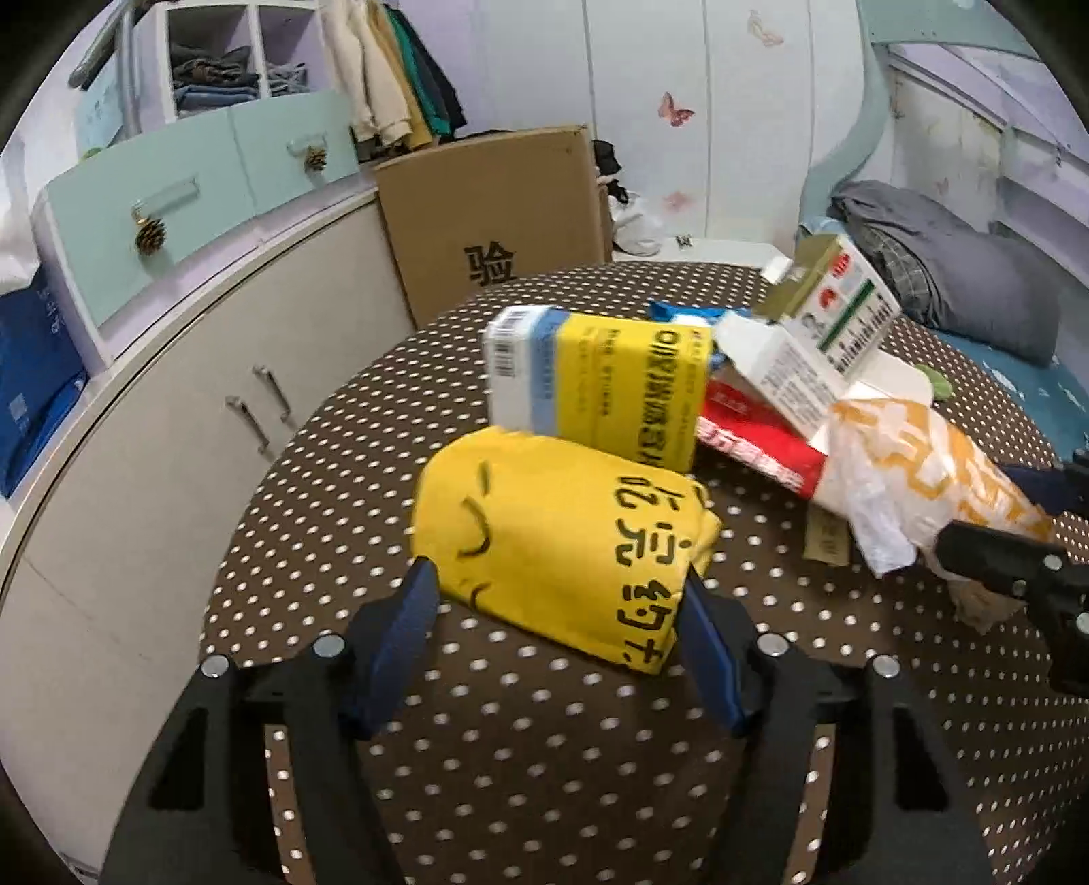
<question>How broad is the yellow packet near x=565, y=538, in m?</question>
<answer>About 0.064 m.</answer>
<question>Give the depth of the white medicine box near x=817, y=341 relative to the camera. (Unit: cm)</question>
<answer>The depth is 13.9 cm.</answer>
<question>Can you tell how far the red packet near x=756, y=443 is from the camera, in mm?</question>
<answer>Somewhere near 148 mm.</answer>
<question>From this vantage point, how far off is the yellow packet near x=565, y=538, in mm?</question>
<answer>Around 117 mm.</answer>
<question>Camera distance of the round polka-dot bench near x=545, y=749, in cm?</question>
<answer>10.7 cm from the camera.</answer>
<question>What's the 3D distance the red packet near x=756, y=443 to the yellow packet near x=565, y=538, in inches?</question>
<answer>I'd say 3.4 in.</answer>
